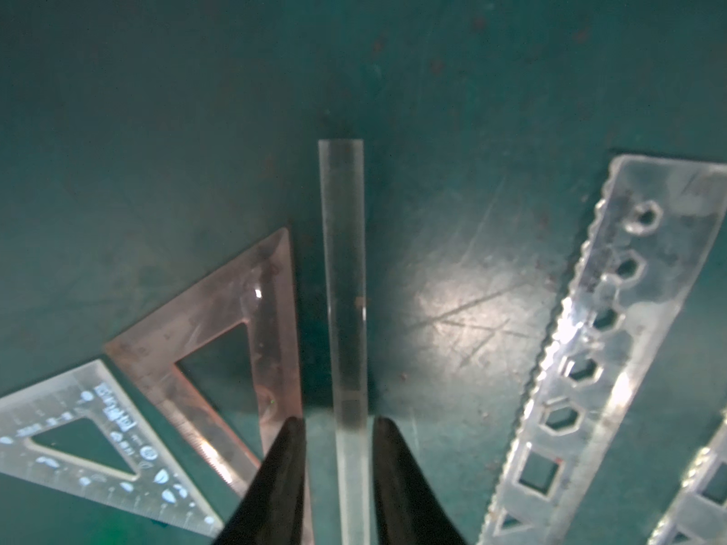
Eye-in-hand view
how far away is the point at column 221, row 318 from the camera in this shot
Answer: 90 mm
Where along the depth axis is the point at column 616, row 451, counting from the camera?
Answer: 113 mm
Depth estimate for the point at column 148, row 169, please.
Answer: 75 mm
